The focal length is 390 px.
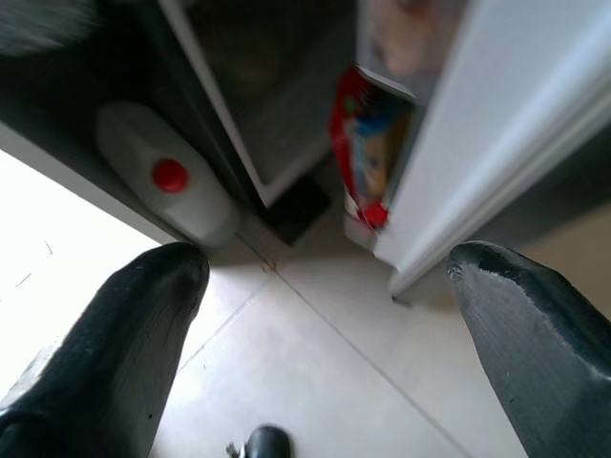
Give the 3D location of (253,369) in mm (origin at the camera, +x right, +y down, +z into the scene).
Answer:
(-91, 251, 661)

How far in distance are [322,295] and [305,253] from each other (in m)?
0.084

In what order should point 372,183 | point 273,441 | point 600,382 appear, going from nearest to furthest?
point 600,382
point 372,183
point 273,441

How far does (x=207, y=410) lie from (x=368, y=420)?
270mm

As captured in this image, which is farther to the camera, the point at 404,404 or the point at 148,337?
the point at 404,404

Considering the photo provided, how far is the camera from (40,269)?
0.762 m

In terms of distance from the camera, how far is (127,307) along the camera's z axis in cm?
6.7

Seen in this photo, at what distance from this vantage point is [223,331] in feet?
2.251

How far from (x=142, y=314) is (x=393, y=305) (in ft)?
2.102

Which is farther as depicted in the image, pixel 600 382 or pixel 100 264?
pixel 100 264

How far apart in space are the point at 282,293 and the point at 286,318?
0.149 feet

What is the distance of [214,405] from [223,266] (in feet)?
0.789

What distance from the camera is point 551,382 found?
6.5 centimetres

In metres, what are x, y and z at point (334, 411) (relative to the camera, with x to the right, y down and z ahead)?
(0.047, 0.308, 0.628)

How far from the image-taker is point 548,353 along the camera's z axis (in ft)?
0.215

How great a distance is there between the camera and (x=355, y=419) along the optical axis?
0.622 m

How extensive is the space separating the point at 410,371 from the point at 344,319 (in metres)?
0.138

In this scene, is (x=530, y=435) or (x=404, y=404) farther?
(x=404, y=404)

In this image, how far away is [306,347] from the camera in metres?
0.663

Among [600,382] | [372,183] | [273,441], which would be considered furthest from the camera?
[273,441]

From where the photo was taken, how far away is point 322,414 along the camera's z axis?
24.76 inches

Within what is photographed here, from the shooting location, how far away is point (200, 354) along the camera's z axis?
2.222 ft

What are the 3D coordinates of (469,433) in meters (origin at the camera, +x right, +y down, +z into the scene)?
(0.257, 0.329, 0.598)
